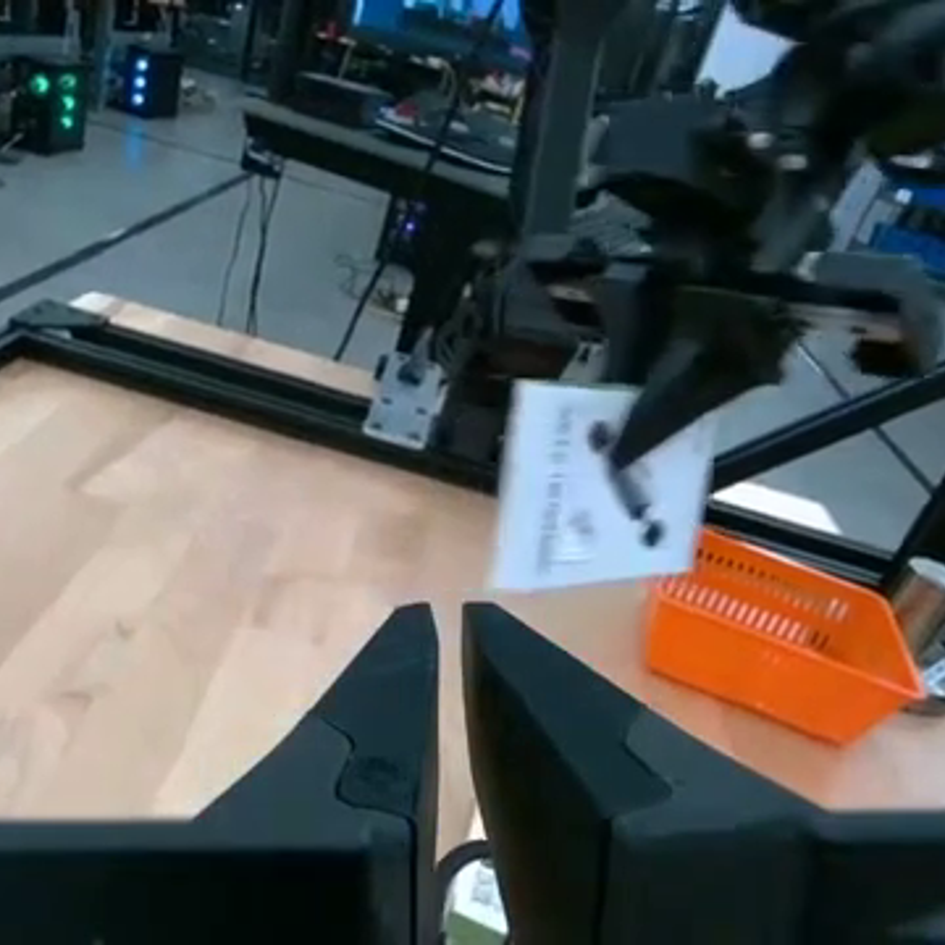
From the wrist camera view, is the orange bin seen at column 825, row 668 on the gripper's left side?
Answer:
No.
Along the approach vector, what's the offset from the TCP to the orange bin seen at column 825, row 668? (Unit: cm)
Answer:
Roughly 31.1cm.
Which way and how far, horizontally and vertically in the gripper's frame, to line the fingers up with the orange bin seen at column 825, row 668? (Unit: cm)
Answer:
Right 24.6cm and down 20.3cm.
